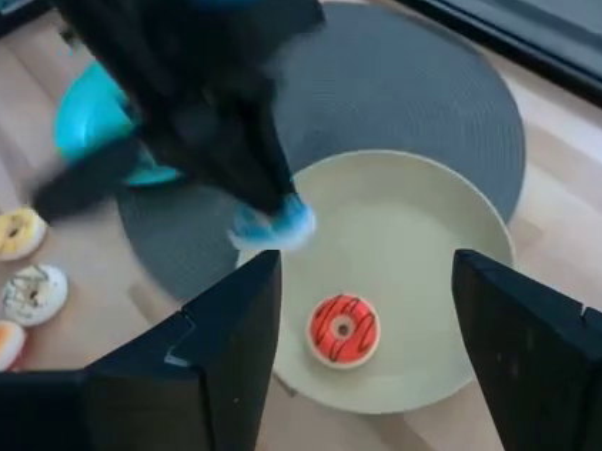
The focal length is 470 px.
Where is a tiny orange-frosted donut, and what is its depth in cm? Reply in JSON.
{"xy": [343, 327], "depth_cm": 31.1}
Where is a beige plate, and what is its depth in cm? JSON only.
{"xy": [402, 213], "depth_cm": 37.0}
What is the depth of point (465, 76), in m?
0.451
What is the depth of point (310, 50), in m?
0.495
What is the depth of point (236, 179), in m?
0.247
